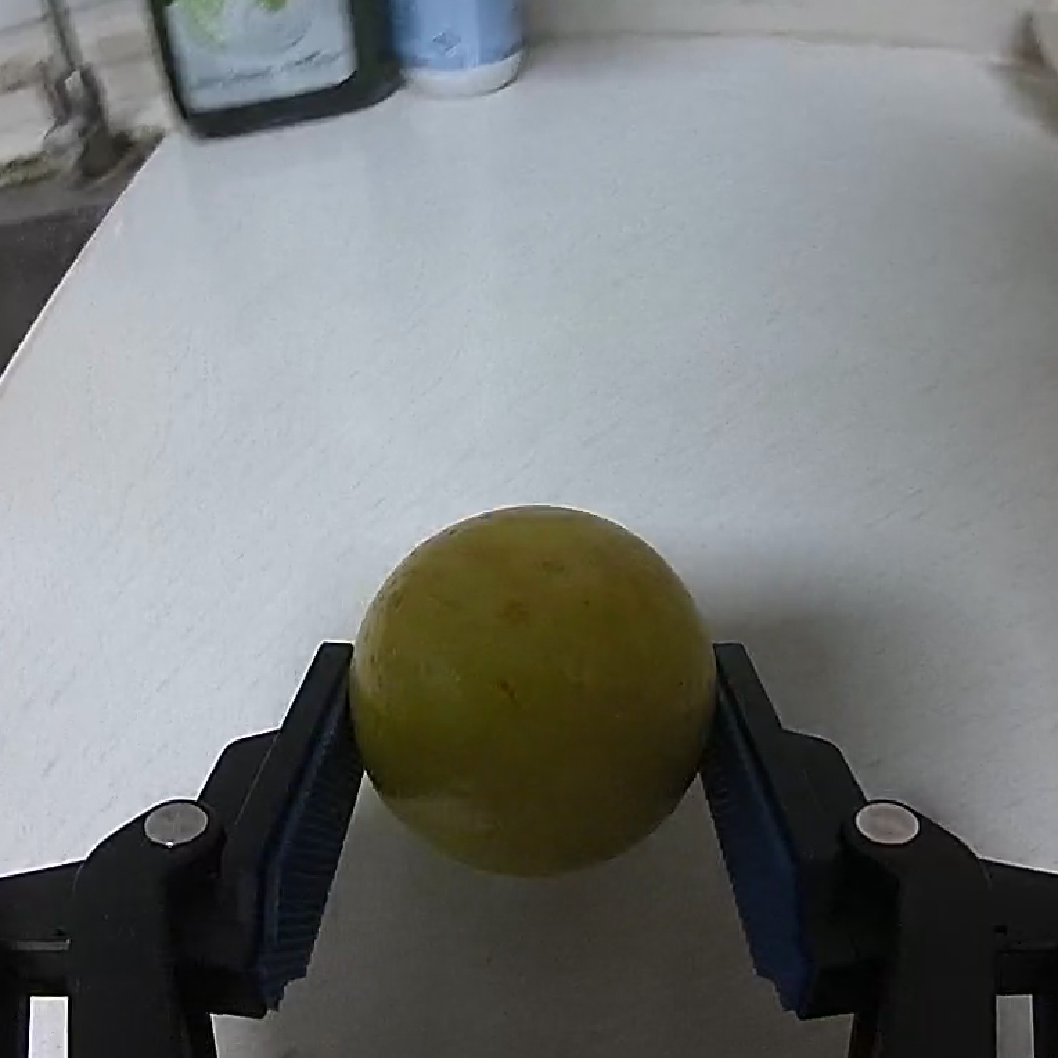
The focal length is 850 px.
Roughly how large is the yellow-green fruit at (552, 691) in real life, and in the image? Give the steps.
True span ≈ 4.3 cm
Edge pixels: (352, 691), (712, 691)
Span in pixels = 712 - 352 = 360 px
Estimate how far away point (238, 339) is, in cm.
24.7
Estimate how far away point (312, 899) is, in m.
0.079
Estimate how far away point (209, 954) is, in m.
0.062
